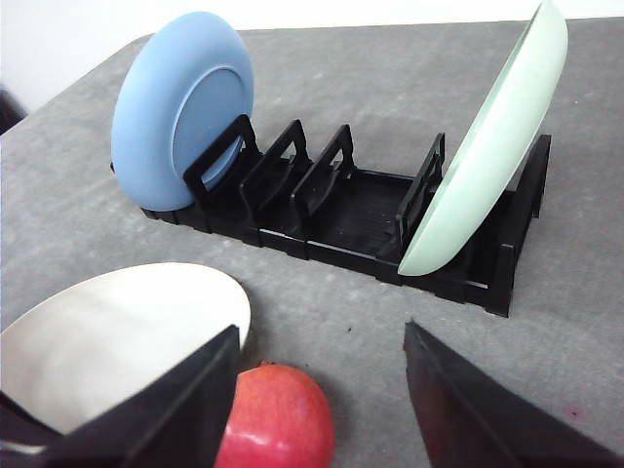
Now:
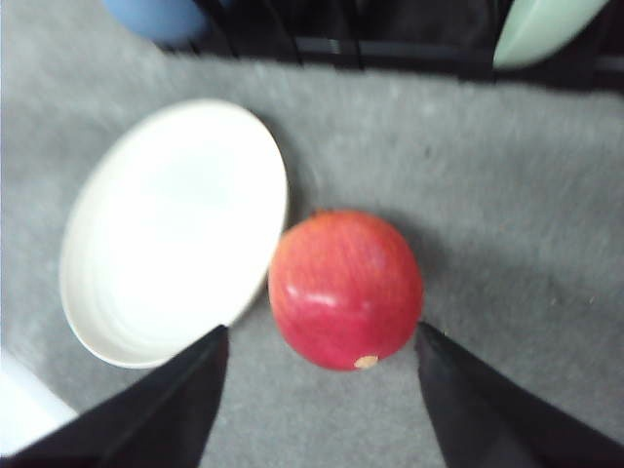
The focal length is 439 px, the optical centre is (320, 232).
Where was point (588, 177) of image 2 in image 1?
hidden
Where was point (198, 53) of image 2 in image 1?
[177, 222]
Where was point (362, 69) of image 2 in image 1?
[307, 257]
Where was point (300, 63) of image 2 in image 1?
[260, 245]
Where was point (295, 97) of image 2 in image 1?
[251, 270]
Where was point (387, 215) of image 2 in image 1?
[314, 376]
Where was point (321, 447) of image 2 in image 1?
out of view
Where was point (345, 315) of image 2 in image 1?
[267, 453]
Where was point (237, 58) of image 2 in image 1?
[209, 231]
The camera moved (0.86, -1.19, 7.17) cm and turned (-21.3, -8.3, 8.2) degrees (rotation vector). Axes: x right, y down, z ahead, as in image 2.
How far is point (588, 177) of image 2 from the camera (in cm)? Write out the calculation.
In image 1: hidden, so can't triangulate
Depth ~ 22.9 cm
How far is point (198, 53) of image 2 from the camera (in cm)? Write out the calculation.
In image 1: (177, 222)
Lens distortion: small
Without the rotation = (177, 222) rotated by (21.3, 8.3, -8.2) degrees = (225, 71)
Disparity in x = 225 - 198 = 27 px
Pixels from centre = 225 - 320 = -95 px
Depth = (focal length * move right - pixels from centre * move ahead) / disparity = (439 * 0.86 - (-95) * 7.17) / 27 = (377.54 - (-681.15)) / 27 = 1058.69 / 27 = 39.2 cm
